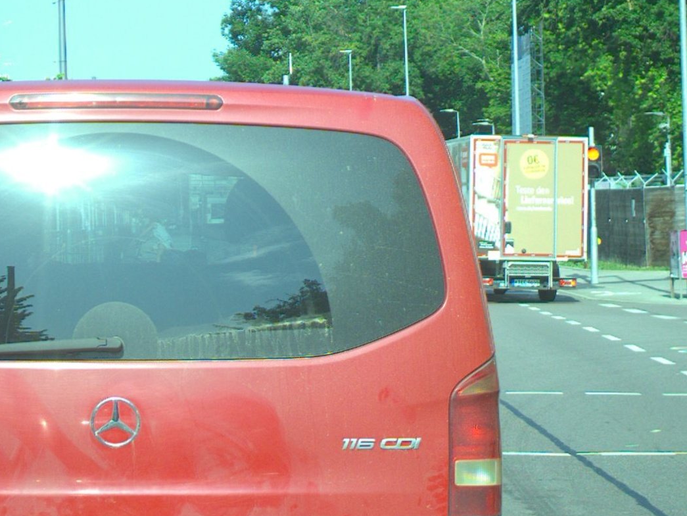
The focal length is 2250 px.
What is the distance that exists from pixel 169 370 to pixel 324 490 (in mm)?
432

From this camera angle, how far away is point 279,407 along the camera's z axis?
4.97 meters

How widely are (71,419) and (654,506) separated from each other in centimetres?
811

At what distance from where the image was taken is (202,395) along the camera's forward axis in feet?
16.3

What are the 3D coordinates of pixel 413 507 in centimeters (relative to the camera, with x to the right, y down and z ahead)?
(15, 55, 502)

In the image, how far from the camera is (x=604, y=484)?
13585mm

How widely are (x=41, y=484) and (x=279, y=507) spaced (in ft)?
1.73

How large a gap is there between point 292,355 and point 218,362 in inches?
6.6

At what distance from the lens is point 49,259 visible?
4910 millimetres

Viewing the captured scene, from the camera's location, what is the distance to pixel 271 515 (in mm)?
4958

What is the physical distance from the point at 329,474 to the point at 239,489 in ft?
0.66

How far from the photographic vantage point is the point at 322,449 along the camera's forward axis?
497 cm

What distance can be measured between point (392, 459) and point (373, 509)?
0.12 metres

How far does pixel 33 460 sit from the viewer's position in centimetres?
495

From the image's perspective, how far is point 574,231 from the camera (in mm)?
40993

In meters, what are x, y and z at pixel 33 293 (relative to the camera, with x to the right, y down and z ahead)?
(-0.68, 0.08, 4.91)

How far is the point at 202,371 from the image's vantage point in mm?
4962

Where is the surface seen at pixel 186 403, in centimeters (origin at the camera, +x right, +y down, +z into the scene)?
(-35, 32, 497)
